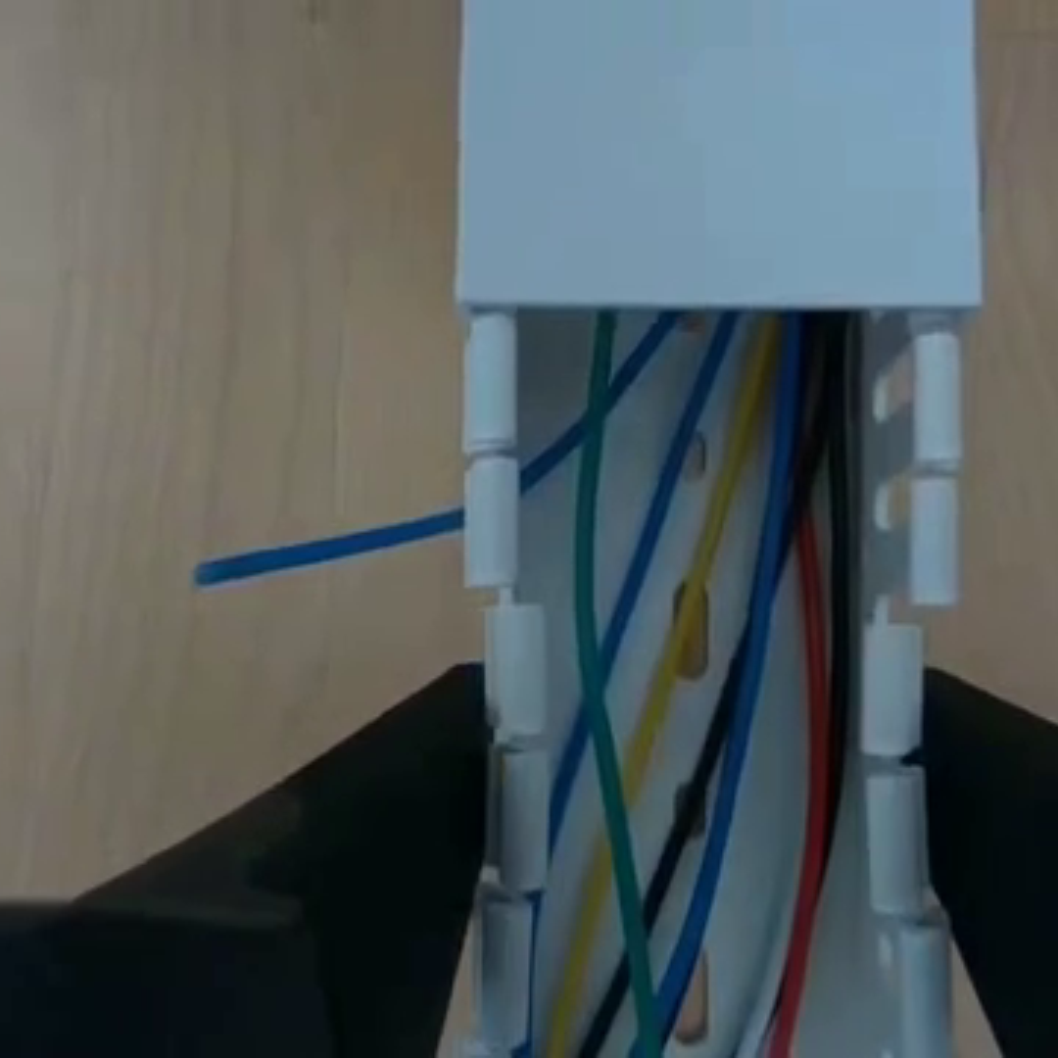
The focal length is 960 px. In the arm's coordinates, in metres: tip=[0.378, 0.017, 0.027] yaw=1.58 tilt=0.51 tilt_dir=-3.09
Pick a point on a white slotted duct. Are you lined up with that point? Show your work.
White slotted duct: at (712, 148)
Going straight down, the gripper lands at: (697, 701)
Error right in the image ~ -0.001 m
Error up in the image ~ 0.049 m
Image right, in the arm's axes = (cos(yaw), sin(yaw)) = (cos(1.58), sin(1.58)) = (-0.009, 1.000)
Image up, in the arm's axes = (-sin(yaw), cos(yaw)) = (-1.000, -0.009)
Move = error right * image right + error up * image up = -0.001 * (-0.009, 1.000) + 0.049 * (-1.000, -0.009) = (-0.049, -0.001) m
Goal = tip + move = (0.378, 0.017) + (-0.049, -0.001) = (0.329, 0.016) m
Length of the move = sqrt((-0.049)**2 + (-0.001)**2) = 0.049 m
Lined up (within 0.02 m)? 0.049 >= 0.02, so no
